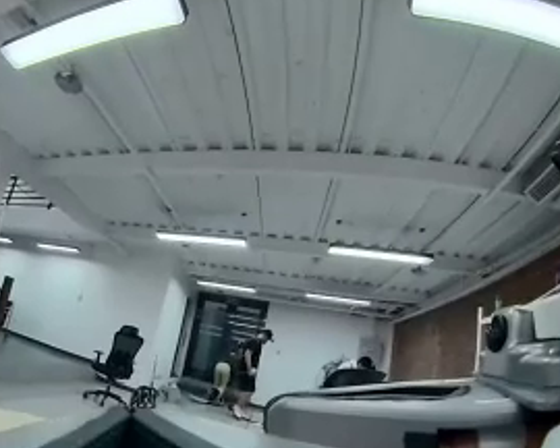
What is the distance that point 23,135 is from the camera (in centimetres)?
255.3

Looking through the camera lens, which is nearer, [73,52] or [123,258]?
[73,52]

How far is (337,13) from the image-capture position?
172.8cm

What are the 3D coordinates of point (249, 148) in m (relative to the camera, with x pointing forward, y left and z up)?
(2.906, 0.246, 0.686)

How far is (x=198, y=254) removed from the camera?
18.506 feet

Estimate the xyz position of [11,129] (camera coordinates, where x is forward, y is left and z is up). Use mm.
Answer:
(2431, 2712, 1153)

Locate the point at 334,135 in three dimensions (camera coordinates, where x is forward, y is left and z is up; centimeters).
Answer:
(272.1, -46.5, 70.5)

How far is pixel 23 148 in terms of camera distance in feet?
9.00

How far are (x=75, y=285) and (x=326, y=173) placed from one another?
4.81 metres

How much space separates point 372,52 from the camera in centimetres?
197.8

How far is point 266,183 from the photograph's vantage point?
3452mm

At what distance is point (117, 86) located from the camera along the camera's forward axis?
2.13 meters

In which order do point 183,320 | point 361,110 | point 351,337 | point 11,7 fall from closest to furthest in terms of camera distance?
1. point 11,7
2. point 361,110
3. point 183,320
4. point 351,337

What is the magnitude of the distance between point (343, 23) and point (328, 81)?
0.45 meters

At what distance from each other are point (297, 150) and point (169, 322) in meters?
3.83

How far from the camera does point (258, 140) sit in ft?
9.19

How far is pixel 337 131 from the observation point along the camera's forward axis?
2665mm

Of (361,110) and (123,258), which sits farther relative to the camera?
(123,258)

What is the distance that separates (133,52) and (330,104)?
1435 mm

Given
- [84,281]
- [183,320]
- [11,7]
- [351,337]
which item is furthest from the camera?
[351,337]

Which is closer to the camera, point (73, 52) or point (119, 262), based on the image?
point (73, 52)

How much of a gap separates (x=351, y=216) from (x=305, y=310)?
10.006 ft

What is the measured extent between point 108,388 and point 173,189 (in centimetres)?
297.5
